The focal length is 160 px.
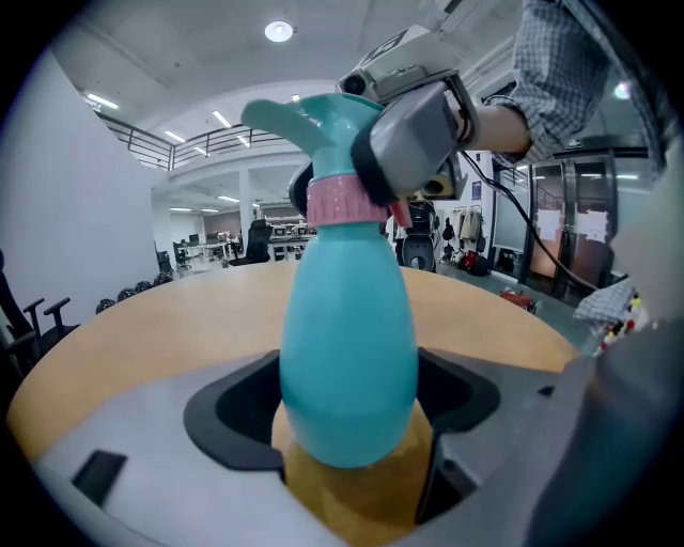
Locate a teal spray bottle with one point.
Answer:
(347, 352)

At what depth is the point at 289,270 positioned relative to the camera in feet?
1.803

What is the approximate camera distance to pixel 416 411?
0.313 feet

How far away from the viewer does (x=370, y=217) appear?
0.199 feet

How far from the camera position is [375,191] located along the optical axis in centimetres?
5.8

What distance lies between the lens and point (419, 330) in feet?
0.657
